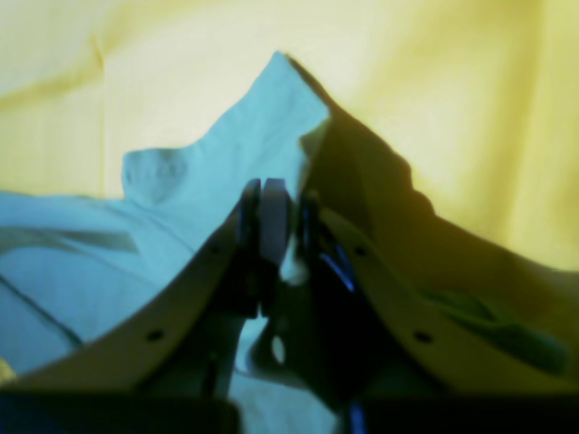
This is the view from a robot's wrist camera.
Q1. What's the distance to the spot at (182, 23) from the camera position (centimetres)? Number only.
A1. 19.7

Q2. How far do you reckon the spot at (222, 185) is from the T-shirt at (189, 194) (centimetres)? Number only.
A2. 2.4

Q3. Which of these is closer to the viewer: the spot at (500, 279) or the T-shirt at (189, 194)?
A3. spot at (500, 279)

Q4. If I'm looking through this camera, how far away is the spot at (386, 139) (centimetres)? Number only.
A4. 13.7

